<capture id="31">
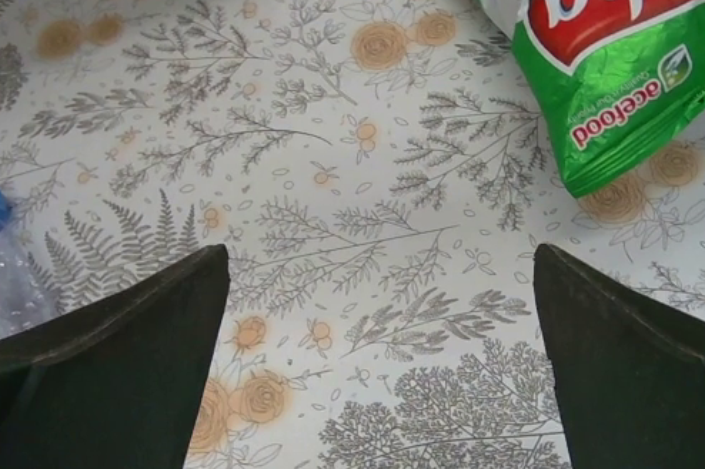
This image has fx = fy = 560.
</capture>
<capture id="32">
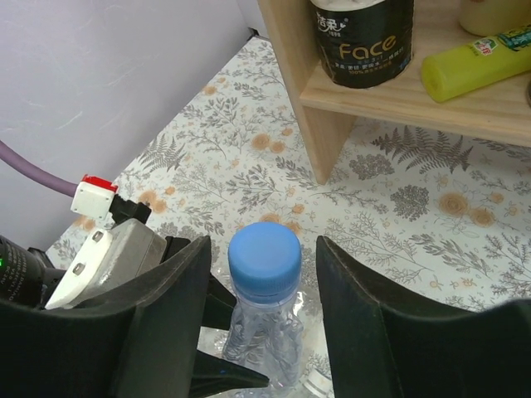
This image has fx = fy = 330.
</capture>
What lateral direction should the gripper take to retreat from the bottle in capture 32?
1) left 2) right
1)
